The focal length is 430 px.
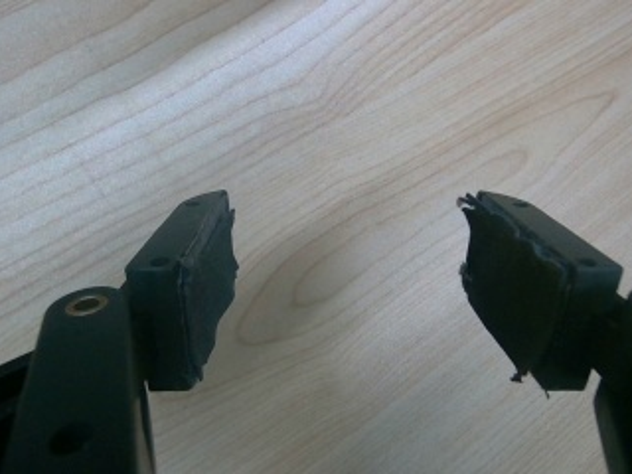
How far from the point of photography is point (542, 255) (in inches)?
3.15

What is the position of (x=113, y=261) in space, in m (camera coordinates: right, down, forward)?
(-0.065, 0.008, 0.137)

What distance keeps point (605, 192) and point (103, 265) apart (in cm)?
18.6

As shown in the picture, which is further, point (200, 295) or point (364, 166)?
point (364, 166)

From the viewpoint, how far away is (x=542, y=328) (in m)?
0.079

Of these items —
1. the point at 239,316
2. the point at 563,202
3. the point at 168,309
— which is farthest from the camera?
the point at 563,202

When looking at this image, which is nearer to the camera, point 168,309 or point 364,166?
point 168,309

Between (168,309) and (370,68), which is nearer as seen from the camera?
(168,309)

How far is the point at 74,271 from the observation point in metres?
0.135

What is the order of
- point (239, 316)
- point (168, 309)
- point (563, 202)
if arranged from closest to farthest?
point (168, 309), point (239, 316), point (563, 202)

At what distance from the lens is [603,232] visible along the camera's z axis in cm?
16.4

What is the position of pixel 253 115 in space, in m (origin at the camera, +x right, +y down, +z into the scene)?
(-0.022, -0.042, 0.149)

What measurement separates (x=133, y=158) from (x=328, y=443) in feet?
0.375

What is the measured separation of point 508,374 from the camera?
0.153 metres

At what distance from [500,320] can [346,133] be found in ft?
0.284

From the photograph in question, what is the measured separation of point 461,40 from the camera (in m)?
0.164

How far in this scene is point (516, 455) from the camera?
5.91 inches

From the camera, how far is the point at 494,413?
15.0cm

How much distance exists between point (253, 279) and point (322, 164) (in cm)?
4.6

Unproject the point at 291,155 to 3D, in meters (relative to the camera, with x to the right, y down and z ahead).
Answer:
(-0.009, -0.029, 0.149)

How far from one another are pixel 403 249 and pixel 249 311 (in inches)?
2.26

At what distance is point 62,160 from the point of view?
0.138 meters

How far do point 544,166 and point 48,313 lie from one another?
166 millimetres
